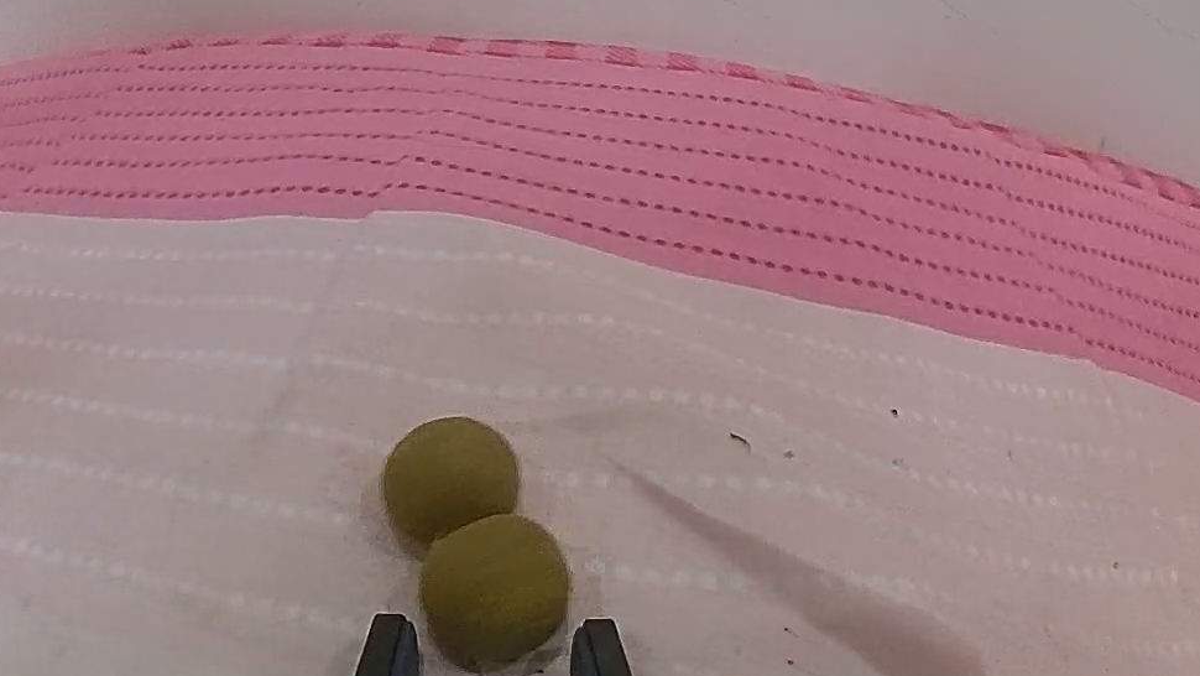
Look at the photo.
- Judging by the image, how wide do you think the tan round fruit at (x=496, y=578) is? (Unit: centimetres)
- 2.5 centimetres
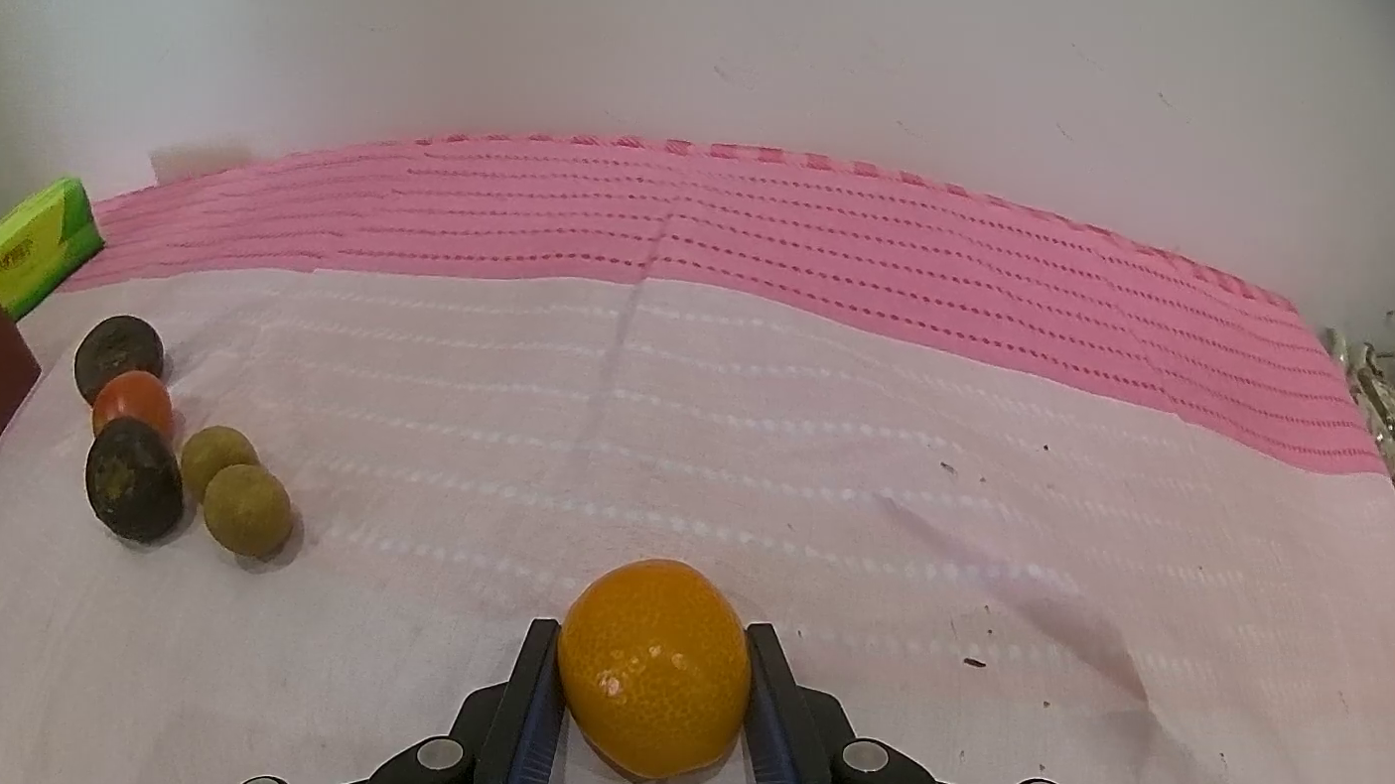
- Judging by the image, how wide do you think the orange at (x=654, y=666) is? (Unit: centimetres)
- 3.4 centimetres
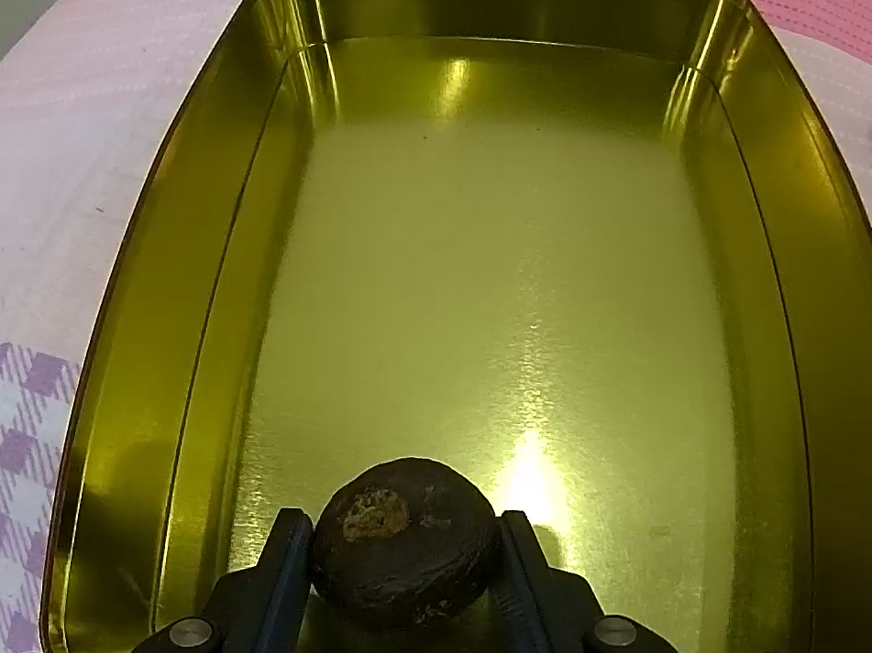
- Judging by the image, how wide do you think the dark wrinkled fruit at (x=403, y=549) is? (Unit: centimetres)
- 3.5 centimetres
